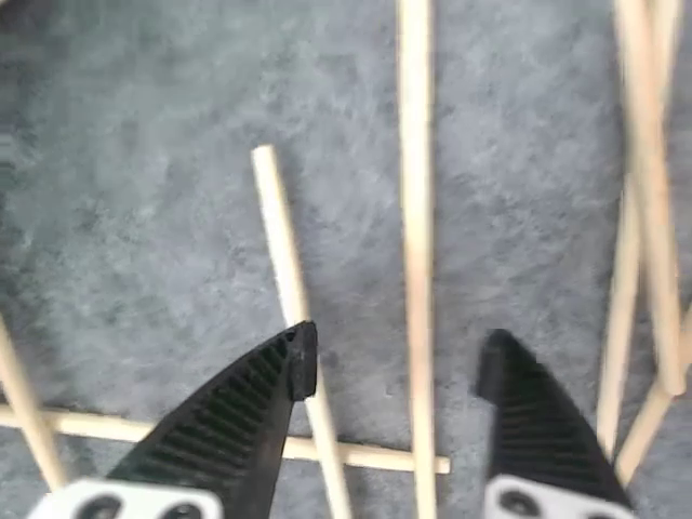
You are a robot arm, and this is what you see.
The camera is separated from the long stick at pixel x=415, y=216 by 4.8 inches.
The camera is separated from the spot at pixel x=669, y=200 by 4.8 inches.
The camera is separated from the spot at pixel x=487, y=370 by 4.5 inches.
The camera is separated from the spot at pixel x=570, y=164 by 4.7 inches.
The camera is separated from the spot at pixel x=271, y=492 by 3.8 inches.
